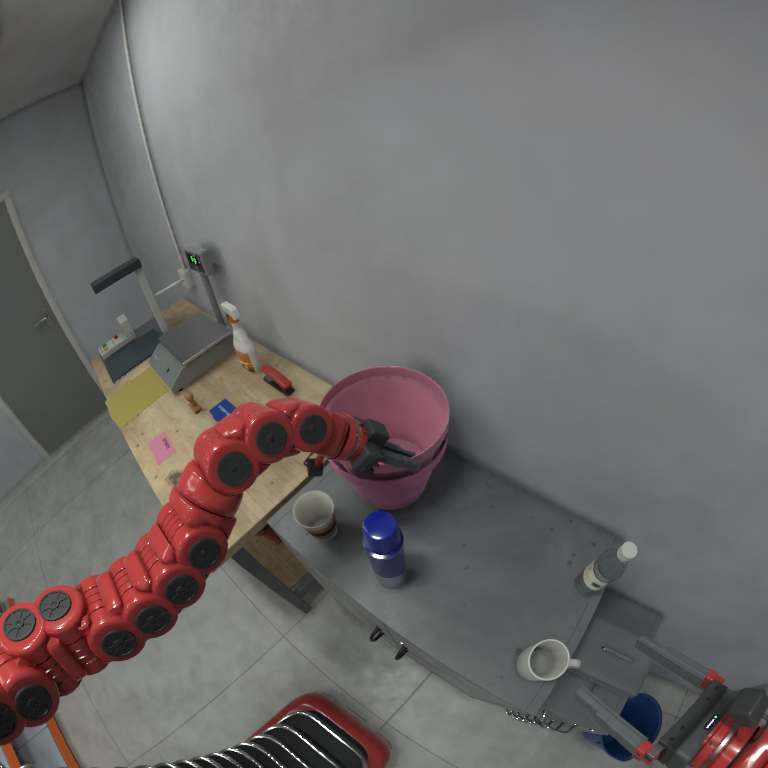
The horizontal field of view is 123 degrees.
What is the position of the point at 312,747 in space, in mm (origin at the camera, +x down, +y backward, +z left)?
(1172, -713, 231)

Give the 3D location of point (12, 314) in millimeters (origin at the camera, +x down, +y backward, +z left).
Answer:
(-514, -1591, 2748)

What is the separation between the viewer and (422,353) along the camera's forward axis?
780 millimetres

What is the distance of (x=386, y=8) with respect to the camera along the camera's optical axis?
33.2cm

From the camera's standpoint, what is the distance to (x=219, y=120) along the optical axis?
722 mm

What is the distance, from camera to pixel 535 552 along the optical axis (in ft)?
2.265

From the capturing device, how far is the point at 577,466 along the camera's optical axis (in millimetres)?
655

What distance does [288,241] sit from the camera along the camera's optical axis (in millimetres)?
855

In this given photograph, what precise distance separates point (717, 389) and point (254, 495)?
3.313 feet

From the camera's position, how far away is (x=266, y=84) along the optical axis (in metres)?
0.561

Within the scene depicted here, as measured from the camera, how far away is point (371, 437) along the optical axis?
0.515m

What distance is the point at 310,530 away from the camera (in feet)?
2.284

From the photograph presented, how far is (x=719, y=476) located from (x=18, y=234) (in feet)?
11.600

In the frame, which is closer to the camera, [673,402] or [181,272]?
[673,402]

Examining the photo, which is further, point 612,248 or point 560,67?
point 612,248

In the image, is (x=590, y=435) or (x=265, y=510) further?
(x=265, y=510)

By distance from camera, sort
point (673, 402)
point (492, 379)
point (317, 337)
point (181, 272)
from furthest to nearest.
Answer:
point (181, 272), point (317, 337), point (492, 379), point (673, 402)

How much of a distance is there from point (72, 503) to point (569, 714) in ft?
9.921

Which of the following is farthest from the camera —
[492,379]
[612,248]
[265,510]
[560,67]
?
[265,510]

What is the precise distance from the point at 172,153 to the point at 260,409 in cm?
123.6

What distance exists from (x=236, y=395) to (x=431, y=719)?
1.494m

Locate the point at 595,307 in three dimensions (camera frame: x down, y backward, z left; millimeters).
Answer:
(-113, -458, -312)

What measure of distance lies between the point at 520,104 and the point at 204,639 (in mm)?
2104
